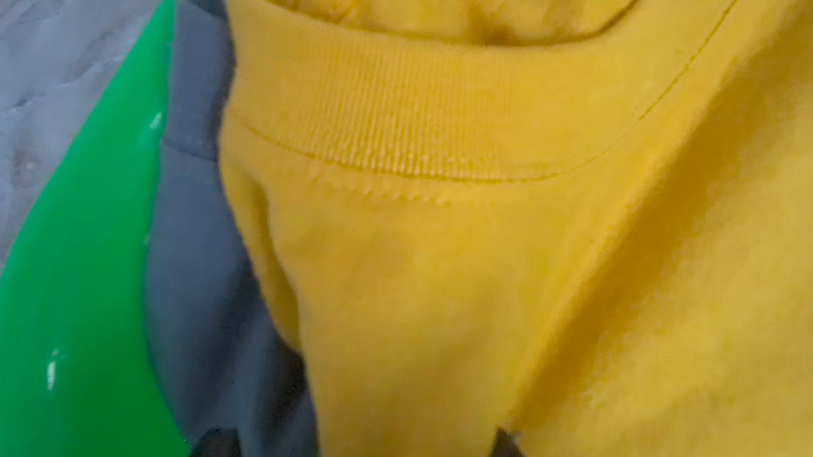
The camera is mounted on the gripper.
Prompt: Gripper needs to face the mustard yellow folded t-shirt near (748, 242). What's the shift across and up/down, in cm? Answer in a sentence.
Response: The horizontal and vertical correction to target the mustard yellow folded t-shirt near (748, 242) is 7.5 cm to the right and 3.0 cm up.

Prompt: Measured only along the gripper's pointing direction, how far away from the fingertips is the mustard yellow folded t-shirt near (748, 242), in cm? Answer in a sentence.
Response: The axial distance from the jaws to the mustard yellow folded t-shirt near (748, 242) is 1.9 cm.

